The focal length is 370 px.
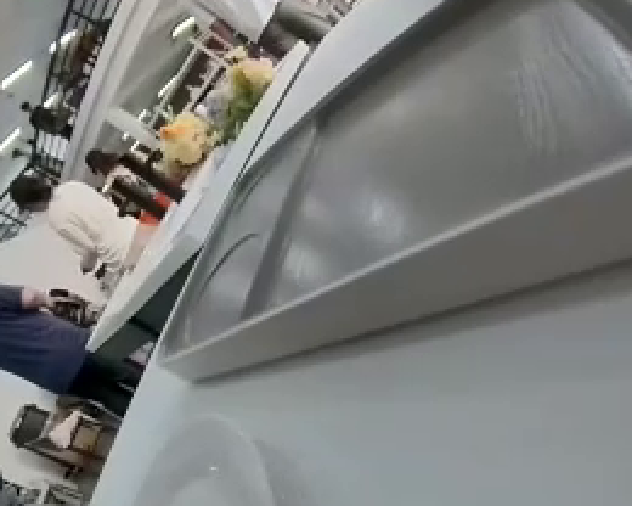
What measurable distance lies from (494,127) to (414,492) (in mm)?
143

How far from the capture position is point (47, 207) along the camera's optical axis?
5.867ft

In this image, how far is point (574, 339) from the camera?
88 mm

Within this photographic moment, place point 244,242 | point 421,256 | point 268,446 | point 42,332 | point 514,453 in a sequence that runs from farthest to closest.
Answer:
point 42,332, point 244,242, point 268,446, point 421,256, point 514,453

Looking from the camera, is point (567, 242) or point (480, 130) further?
point (480, 130)

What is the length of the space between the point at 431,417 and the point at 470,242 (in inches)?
2.05

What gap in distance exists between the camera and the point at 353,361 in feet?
0.478

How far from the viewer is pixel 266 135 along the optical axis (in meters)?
0.674

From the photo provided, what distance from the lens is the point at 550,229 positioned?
9.0 cm

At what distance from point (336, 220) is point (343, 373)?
92mm

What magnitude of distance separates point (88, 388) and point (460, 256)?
7.393ft

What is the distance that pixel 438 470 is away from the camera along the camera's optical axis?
0.090 metres

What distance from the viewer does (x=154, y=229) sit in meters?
1.068

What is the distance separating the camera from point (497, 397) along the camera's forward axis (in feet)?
0.305

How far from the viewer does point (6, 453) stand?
2.688 m

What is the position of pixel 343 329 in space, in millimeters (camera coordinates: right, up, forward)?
(12, -31, 151)

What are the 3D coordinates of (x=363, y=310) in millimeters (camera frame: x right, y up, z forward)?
(18, -20, 137)

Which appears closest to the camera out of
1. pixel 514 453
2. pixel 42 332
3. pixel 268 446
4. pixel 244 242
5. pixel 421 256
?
pixel 514 453

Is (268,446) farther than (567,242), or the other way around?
(268,446)

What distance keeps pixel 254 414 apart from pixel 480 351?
0.390ft

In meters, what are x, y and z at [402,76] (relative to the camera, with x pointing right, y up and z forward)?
(0.060, 0.124, 0.265)

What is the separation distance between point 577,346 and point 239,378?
6.93 inches

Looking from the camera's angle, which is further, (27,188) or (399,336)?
(27,188)
